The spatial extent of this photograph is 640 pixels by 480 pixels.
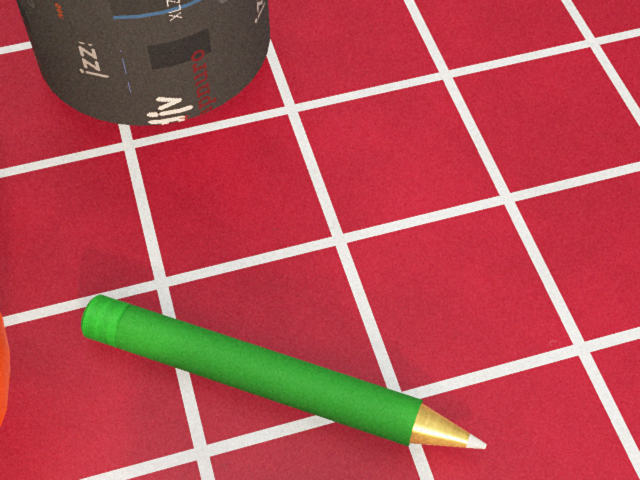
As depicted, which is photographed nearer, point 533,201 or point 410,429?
point 410,429

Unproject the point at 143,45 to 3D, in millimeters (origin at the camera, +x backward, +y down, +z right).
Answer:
(-270, -53, -48)

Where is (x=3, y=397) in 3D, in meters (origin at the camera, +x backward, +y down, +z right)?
(-0.219, 0.035, -0.070)

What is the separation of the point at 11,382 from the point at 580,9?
0.22 m

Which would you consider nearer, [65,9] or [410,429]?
[410,429]

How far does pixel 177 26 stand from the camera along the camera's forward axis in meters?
0.27

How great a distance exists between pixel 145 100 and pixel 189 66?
1.8 centimetres

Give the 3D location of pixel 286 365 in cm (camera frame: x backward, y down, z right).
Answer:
(-24.5, 3.1, -0.8)

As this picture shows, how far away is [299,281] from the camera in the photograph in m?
0.27

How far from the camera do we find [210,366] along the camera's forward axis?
0.813 feet

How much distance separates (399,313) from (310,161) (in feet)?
0.19

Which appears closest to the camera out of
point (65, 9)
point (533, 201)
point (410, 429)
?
point (410, 429)

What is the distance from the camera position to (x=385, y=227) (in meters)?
0.28

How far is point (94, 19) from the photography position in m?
0.26

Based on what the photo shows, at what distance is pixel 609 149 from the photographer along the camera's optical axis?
0.30 meters

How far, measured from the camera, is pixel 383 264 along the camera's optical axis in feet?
0.91

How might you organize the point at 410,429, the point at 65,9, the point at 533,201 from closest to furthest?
the point at 410,429
the point at 65,9
the point at 533,201

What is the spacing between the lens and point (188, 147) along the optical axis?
0.30 m

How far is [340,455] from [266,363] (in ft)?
0.10

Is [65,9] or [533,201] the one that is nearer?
[65,9]

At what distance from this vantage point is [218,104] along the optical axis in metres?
0.30

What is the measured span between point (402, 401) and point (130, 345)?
0.07 metres

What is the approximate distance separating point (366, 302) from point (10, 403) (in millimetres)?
97
